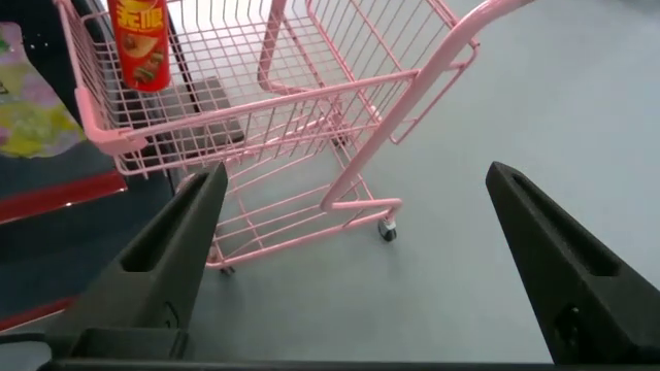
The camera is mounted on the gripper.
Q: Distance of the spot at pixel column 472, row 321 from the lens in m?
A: around 1.02 metres
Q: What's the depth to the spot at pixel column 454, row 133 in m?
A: around 1.30 metres
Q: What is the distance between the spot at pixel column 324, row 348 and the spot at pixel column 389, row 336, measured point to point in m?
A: around 0.19 metres
